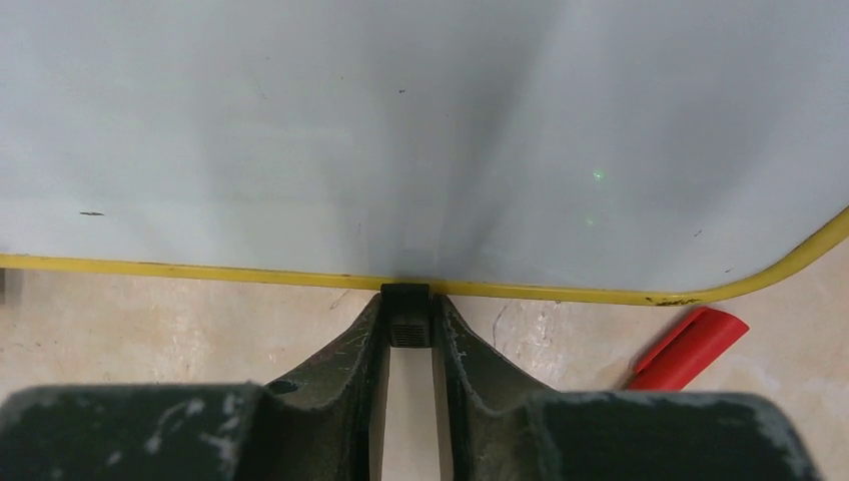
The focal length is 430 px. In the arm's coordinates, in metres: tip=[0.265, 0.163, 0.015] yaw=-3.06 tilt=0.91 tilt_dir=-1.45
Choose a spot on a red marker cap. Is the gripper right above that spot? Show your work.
Red marker cap: at (697, 341)
Where the gripper would land: (413, 302)
Error right in the picture: about 0.092 m
Error up in the picture: about -0.011 m
Picture right, in the arm's axes = (cos(yaw), sin(yaw)) = (cos(-3.06), sin(-3.06)) = (-0.997, -0.082)
Picture up, in the arm's axes = (-sin(yaw), cos(yaw)) = (0.082, -0.997)
Move = error right * picture right + error up * picture up = 0.092 * (-0.997, -0.082) + (-0.011) * (0.082, -0.997) = (-0.093, 0.003) m
New position = tip + move = (0.265, 0.163) + (-0.093, 0.003) = (0.172, 0.166) m
Length of the move = sqrt((-0.093)^2 + 0.003^2) = 0.093 m
Lined up (within 0.02 m)? 0.093 >= 0.02, so no
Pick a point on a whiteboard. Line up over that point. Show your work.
Whiteboard: at (541, 142)
Where the gripper would land: (413, 302)
Error right in the picture: about 0.031 m
Error up in the picture: about 0.041 m
Picture right, in the arm's axes = (cos(yaw), sin(yaw)) = (cos(-3.06), sin(-3.06)) = (-0.997, -0.082)
Picture up, in the arm's axes = (-sin(yaw), cos(yaw)) = (0.082, -0.997)
Move = error right * picture right + error up * picture up = 0.031 * (-0.997, -0.082) + 0.041 * (0.082, -0.997) = (-0.028, -0.043) m
New position = tip + move = (0.265, 0.163) + (-0.028, -0.043) = (0.237, 0.120) m
Length of the move = sqrt((-0.028)^2 + (-0.043)^2) = 0.051 m
Already lined up (within 0.02 m)? 0.051 >= 0.02, so no
